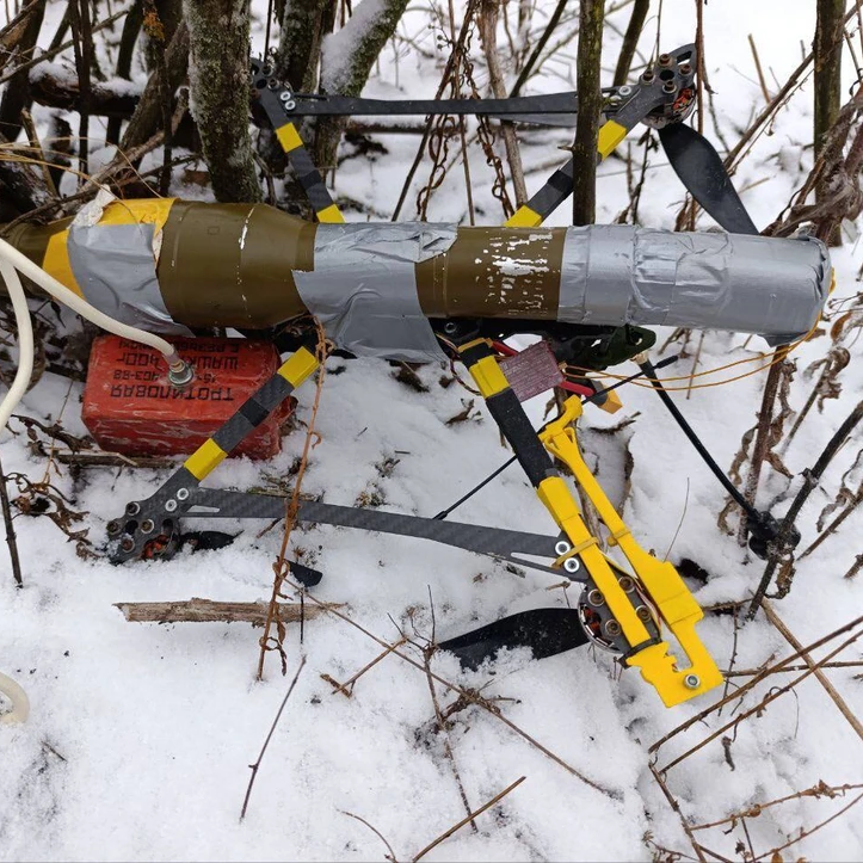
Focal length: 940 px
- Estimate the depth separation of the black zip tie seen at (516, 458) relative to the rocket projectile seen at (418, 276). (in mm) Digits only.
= 72
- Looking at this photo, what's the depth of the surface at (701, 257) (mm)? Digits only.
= 408
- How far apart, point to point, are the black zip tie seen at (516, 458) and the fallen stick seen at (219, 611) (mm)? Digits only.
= 175
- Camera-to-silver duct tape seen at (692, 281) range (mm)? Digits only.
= 408
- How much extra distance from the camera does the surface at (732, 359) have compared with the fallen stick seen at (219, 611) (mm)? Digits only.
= 127
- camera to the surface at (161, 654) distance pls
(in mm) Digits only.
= 451
